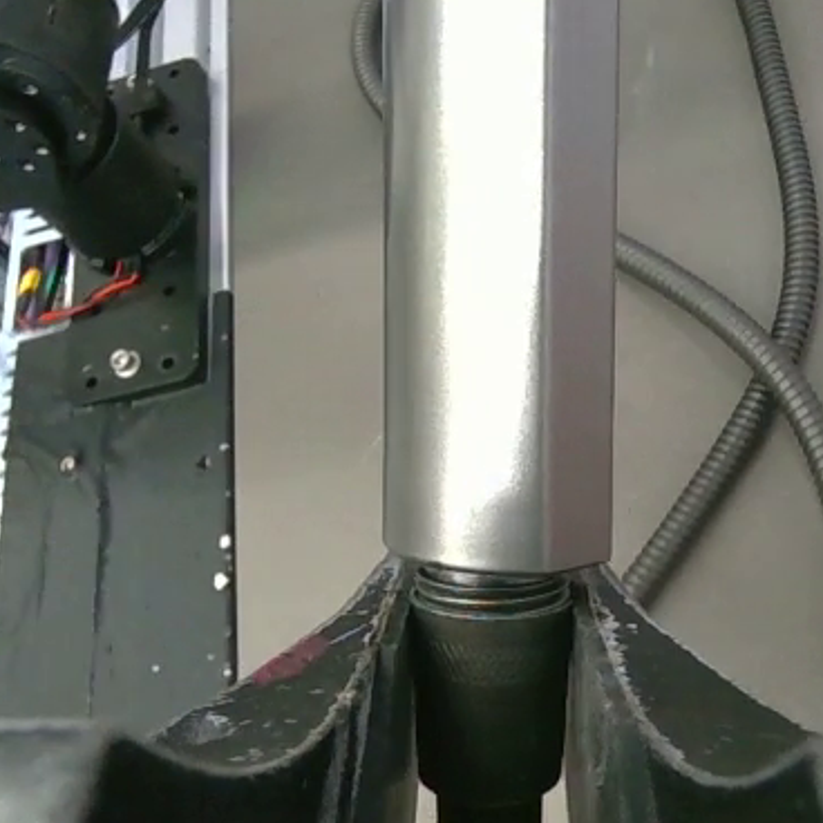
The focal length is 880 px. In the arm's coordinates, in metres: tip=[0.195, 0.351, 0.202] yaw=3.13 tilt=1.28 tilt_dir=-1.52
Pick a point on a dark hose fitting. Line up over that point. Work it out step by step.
Dark hose fitting: at (488, 649)
Spot straight below the gripper: (498, 562)
Error right in the image ≈ 0.006 m
Error up in the image ≈ -0.020 m
Image right, in the arm's axes = (cos(yaw), sin(yaw)) = (cos(3.13), sin(3.13)) = (-1.000, 0.012)
Image up, in the arm's axes = (-sin(yaw), cos(yaw)) = (-0.012, -1.000)
Move = error right × image right + error up × image up = 0.006 × (-1.000, 0.012) + (-0.020) × (-0.012, -1.000) = (-0.006, 0.020) m
New position = tip + move = (0.195, 0.351) + (-0.006, 0.020) = (0.189, 0.371) m
Length of the move = √((-0.006)² + 0.020²) = 0.021 m
Lined up already (within 0.02 m)? 0.021 ≥ 0.02, so no
